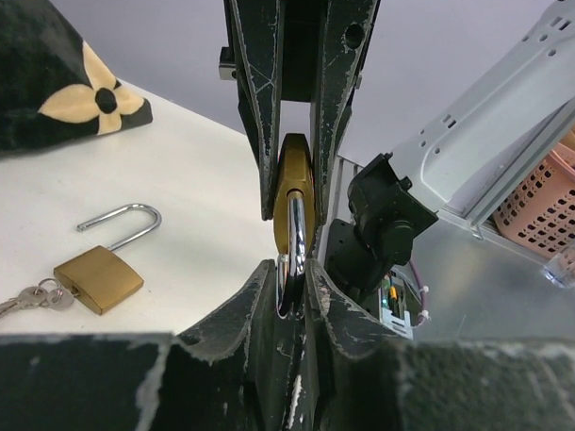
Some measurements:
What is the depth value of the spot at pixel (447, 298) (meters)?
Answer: Somewhere near 0.496 m.
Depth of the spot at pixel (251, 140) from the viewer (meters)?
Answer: 0.177 m, roughly.
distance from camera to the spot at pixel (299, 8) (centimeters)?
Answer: 15.8 cm from the camera.
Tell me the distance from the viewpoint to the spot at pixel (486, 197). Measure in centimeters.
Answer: 66.0 cm, roughly.
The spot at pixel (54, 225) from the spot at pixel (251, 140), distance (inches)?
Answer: 10.7 in or so.
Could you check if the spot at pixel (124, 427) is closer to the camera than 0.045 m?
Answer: yes
